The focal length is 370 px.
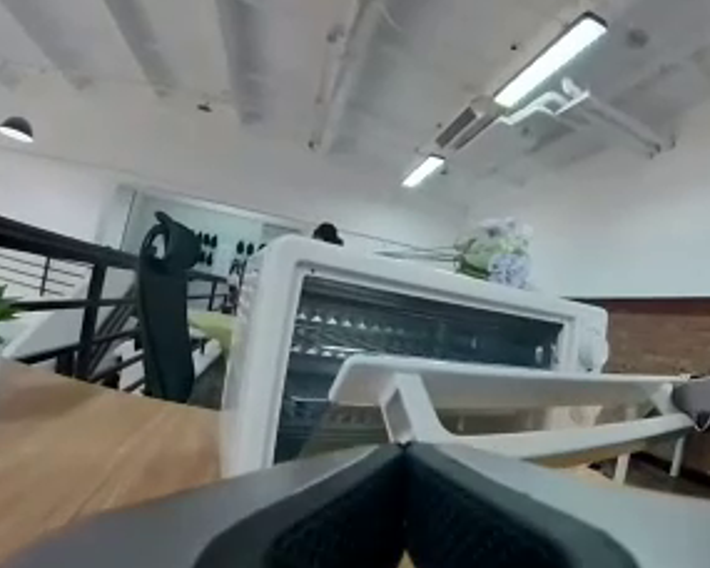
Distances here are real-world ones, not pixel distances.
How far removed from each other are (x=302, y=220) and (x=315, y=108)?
1945mm

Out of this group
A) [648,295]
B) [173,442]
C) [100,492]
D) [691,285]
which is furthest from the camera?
[648,295]

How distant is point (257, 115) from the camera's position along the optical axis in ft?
19.49

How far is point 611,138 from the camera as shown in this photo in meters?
3.03

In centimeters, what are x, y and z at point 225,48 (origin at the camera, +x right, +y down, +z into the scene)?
(-159.9, -274.7, 392.0)

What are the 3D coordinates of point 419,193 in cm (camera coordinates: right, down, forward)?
(118.7, -170.1, 675.6)

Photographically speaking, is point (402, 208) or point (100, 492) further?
point (402, 208)

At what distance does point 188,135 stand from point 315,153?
2.19 metres

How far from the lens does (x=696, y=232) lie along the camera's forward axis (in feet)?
7.72

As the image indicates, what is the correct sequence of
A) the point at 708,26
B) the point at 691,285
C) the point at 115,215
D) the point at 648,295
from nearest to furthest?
the point at 708,26, the point at 691,285, the point at 648,295, the point at 115,215

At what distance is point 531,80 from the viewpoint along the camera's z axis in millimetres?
2534

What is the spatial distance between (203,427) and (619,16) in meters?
3.04

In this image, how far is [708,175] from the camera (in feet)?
7.34

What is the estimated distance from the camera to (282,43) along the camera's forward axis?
394.2cm

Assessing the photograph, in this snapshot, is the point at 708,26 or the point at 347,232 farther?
the point at 347,232

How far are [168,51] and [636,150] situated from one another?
597.2 centimetres

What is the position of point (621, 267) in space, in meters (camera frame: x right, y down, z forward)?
(2.637, -0.137, 3.165)

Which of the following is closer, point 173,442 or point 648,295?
point 173,442

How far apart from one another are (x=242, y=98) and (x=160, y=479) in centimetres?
590.0

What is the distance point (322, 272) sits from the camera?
0.991ft

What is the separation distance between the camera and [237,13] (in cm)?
351.8

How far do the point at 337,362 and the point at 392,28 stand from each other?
3866 millimetres

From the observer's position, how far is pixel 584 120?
9.664 ft
